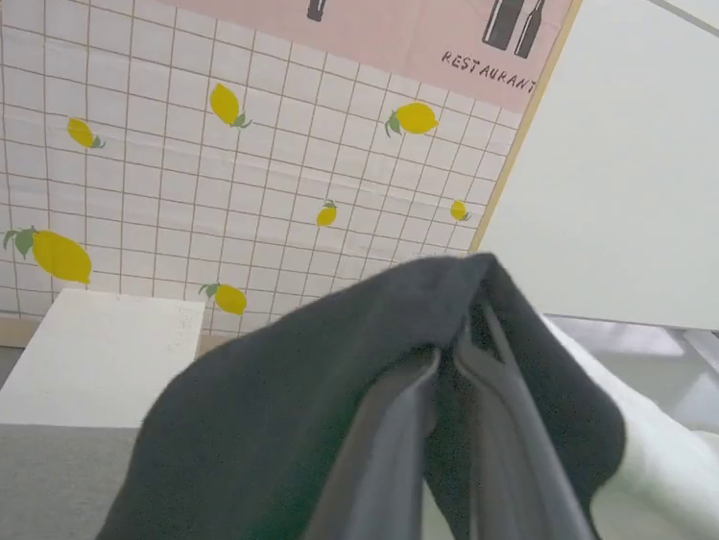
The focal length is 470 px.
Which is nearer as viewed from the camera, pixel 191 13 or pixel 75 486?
pixel 75 486

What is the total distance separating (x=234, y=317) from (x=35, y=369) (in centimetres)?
30.8

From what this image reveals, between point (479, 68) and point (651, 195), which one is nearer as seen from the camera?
point (479, 68)

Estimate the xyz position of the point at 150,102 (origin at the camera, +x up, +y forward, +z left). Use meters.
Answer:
(0.236, 0.691, 0.291)

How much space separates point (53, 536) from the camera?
1.055 feet

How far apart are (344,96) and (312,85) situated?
49 mm

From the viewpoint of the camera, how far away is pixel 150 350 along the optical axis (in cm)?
77.5

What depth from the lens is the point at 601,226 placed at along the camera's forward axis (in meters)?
1.165

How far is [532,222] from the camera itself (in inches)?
44.25

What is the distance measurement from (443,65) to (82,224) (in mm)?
611

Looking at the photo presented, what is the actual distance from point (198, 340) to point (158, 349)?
0.058m

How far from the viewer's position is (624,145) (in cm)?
104.1

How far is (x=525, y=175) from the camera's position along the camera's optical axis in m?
1.047

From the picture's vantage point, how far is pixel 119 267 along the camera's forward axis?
32.63 inches

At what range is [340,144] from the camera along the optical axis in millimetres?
763

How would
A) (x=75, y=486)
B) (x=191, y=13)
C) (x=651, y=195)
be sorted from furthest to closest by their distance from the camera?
(x=651, y=195), (x=191, y=13), (x=75, y=486)

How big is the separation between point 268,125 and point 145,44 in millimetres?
184

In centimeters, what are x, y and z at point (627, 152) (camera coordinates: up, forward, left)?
(28.7, 105.2, -64.4)

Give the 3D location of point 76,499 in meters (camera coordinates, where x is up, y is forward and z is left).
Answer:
(-0.157, 0.347, 0.193)

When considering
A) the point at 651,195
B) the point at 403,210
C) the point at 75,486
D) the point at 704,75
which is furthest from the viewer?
the point at 651,195

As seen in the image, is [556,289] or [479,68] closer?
[479,68]

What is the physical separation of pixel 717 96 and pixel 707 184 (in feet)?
0.812

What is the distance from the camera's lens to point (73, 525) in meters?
0.330
